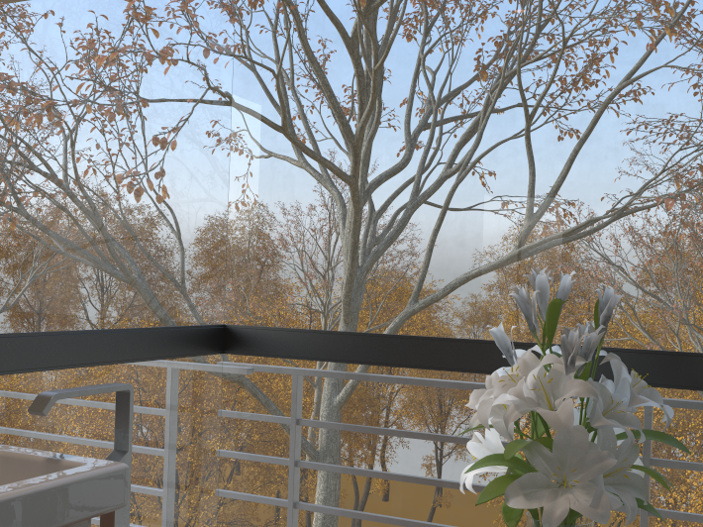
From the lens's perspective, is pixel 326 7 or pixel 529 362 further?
pixel 326 7

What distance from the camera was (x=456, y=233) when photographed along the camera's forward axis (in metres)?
4.76

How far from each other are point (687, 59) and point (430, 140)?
460 inches

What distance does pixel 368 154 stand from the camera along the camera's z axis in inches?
598

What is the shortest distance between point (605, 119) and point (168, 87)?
2447 millimetres

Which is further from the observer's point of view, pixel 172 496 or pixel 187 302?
pixel 187 302

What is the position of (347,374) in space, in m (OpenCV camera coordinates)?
(-0.04, 0.92, 7.26)

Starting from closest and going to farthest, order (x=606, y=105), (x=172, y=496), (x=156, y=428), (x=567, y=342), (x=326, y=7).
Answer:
(x=567, y=342), (x=172, y=496), (x=606, y=105), (x=326, y=7), (x=156, y=428)

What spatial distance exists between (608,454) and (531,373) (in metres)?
0.21

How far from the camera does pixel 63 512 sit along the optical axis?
5.01 feet

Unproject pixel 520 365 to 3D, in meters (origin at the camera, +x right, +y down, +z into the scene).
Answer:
(0.35, 0.21, 1.83)

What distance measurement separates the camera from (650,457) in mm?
5574

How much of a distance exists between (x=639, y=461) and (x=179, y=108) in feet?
12.6

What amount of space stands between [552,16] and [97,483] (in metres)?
14.2

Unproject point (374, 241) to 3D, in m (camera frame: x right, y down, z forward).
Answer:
(0.47, -0.45, 17.85)

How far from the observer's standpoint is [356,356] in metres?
2.58

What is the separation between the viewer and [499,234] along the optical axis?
4.45 m

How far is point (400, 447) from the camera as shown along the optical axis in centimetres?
465

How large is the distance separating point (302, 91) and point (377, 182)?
461 inches

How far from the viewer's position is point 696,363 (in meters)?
2.19

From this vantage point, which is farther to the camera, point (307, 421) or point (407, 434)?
point (307, 421)

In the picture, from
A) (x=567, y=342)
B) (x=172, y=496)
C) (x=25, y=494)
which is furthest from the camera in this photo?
(x=172, y=496)

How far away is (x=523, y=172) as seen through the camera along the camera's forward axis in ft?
15.2
